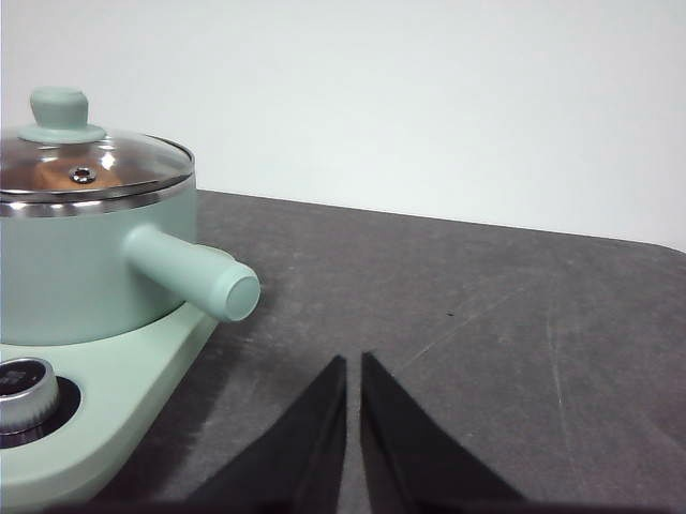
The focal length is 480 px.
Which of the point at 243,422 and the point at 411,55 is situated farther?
the point at 411,55

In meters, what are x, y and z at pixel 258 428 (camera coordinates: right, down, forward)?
(-0.060, 0.112, 0.311)

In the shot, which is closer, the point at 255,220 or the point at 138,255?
the point at 138,255

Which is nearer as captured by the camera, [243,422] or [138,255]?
[138,255]

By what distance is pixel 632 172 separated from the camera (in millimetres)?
669

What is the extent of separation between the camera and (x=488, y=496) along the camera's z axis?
0.066 metres

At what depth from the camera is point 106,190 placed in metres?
0.263

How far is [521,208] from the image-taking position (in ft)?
2.315

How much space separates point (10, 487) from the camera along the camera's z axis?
20.0 centimetres

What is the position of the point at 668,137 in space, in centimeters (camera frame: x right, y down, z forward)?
(42.1, -15.7, 64.5)

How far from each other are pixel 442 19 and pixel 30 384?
59.6 cm

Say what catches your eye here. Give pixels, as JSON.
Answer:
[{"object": "potatoes", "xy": [48, 172]}]

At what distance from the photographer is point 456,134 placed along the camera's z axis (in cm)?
67.4

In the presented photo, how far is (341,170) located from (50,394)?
1.753 feet

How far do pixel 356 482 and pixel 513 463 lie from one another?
10.3cm

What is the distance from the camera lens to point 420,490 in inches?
2.68

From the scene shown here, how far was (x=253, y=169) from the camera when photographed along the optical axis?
0.726m

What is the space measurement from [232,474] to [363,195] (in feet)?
2.178
